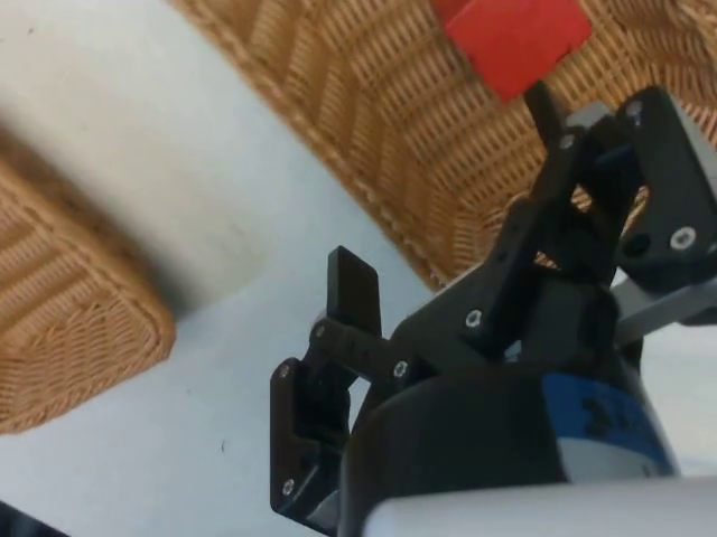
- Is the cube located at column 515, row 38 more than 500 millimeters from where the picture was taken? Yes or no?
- No.
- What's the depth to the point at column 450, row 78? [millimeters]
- About 374 millimeters.
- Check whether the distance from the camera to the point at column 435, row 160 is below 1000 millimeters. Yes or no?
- Yes.
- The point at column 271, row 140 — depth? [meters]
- About 0.412 meters.
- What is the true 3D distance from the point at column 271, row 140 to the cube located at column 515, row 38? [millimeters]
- About 166 millimeters.
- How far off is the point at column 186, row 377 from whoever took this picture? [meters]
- About 0.548 meters.
